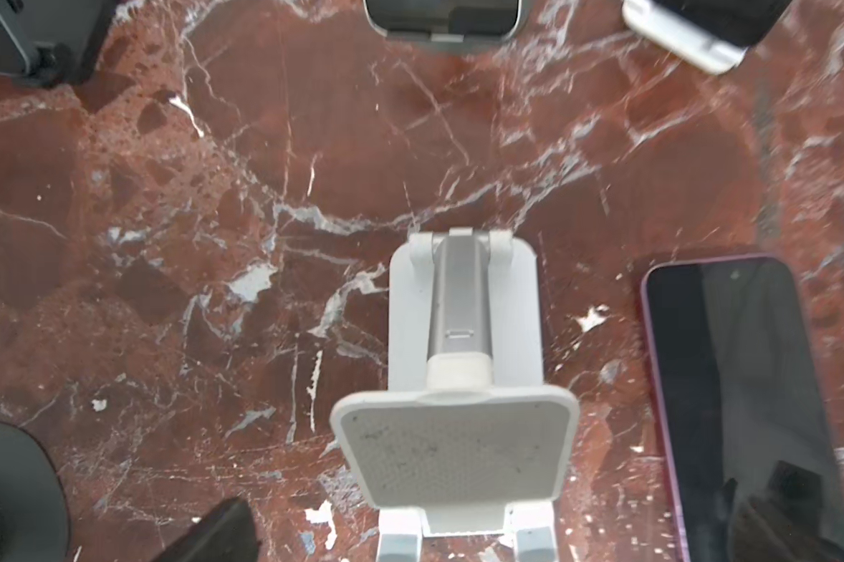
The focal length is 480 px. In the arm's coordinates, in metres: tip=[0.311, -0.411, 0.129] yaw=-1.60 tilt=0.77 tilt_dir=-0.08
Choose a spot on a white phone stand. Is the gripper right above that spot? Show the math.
White phone stand: at (453, 444)
Spot straight below the gripper: (479, 489)
Offset right in the picture ≈ -0.007 m
Offset up in the picture ≈ 0.014 m
Picture right, in the arm's axes = (cos(yaw), sin(yaw)) = (cos(-1.60), sin(-1.60)) = (-0.029, -1.000)
Picture up, in the arm's axes = (-sin(yaw), cos(yaw)) = (1.000, -0.029)
Move = offset right × picture right + offset up × picture up = -0.007 × (-0.029, -1.000) + 0.014 × (1.000, -0.029) = (0.014, 0.007) m
Target = tip + move = (0.311, -0.411) + (0.014, 0.007) = (0.325, -0.404) m
Distance to move = √(0.014² + 0.007²) = 0.016 m
Lined up (within 0.02 m)? 0.016 < 0.02, so yes
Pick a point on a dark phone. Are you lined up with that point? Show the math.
Dark phone: at (740, 403)
Spot straight below the gripper: (479, 489)
Offset right in the picture ≈ 0.113 m
Offset up in the picture ≈ 0.024 m
Picture right, in the arm's axes = (cos(yaw), sin(yaw)) = (cos(-1.60), sin(-1.60)) = (-0.029, -1.000)
Picture up, in the arm's axes = (-sin(yaw), cos(yaw)) = (1.000, -0.029)
Move = offset right × picture right + offset up × picture up = 0.113 × (-0.029, -1.000) + 0.024 × (1.000, -0.029) = (0.021, -0.114) m
Target = tip + move = (0.311, -0.411) + (0.021, -0.114) = (0.332, -0.525) m
Distance to move = √(0.021² + (-0.114)²) = 0.116 m
Lined up (within 0.02 m)? 0.116 ≥ 0.02, so no
